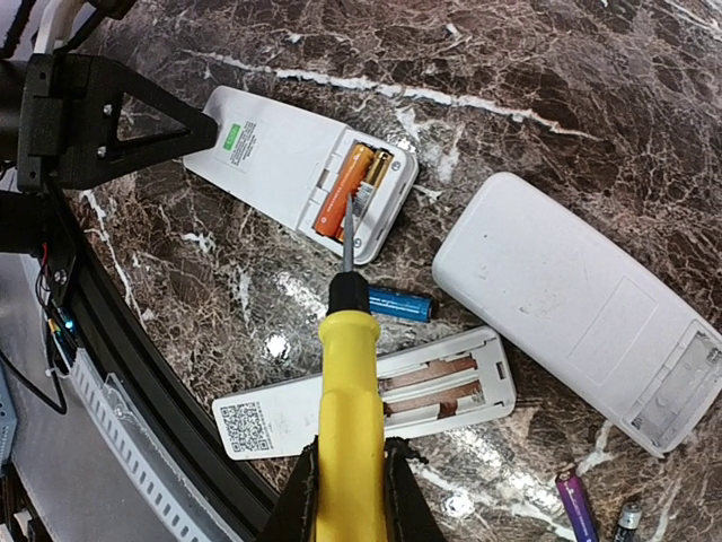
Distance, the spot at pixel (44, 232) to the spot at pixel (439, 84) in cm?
around 37.7 cm
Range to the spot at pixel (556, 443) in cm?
around 13.9 cm
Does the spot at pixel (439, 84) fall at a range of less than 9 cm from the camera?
no
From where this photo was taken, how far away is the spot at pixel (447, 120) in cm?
around 16.3 cm
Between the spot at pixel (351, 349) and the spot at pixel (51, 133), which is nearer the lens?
the spot at pixel (351, 349)
